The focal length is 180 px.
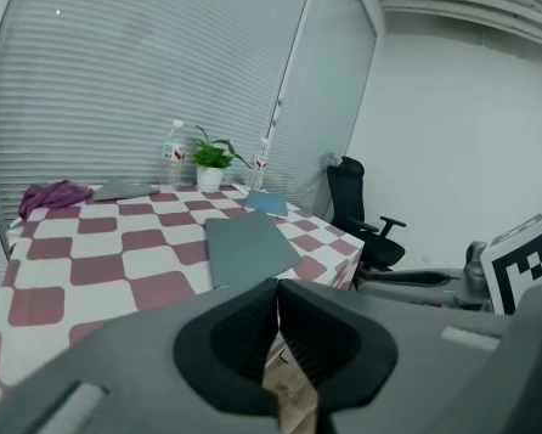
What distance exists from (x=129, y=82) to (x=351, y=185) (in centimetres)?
169.7

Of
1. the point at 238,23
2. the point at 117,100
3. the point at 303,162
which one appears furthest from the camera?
the point at 303,162

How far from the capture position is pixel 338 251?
0.489 m

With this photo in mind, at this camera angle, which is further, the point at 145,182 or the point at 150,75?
the point at 145,182

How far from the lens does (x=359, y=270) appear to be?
1.522 m

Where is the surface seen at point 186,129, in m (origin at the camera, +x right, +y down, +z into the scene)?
(-0.315, -0.315, 0.595)

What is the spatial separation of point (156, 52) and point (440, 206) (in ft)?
7.199

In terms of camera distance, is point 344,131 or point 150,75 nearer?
point 150,75

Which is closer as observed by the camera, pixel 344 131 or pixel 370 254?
pixel 370 254

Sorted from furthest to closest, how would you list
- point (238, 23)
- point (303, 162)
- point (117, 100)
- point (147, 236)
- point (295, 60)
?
1. point (303, 162)
2. point (295, 60)
3. point (238, 23)
4. point (117, 100)
5. point (147, 236)

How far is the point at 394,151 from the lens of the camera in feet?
4.757

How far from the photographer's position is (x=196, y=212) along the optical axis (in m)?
0.493

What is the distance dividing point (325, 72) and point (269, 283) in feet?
4.318

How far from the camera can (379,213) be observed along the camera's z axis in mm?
1663

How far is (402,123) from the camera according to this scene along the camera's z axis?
1.340 m

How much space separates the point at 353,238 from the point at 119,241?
2.064 feet

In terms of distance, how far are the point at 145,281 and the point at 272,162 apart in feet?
2.852

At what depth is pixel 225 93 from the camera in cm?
62.0

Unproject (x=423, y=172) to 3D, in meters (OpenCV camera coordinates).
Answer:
(1.402, -0.376, 1.353)

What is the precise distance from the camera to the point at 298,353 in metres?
0.095

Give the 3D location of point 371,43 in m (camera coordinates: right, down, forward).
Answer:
(0.960, -1.626, 1.144)

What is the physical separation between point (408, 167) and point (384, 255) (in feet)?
2.857

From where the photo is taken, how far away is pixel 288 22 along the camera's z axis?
595 mm
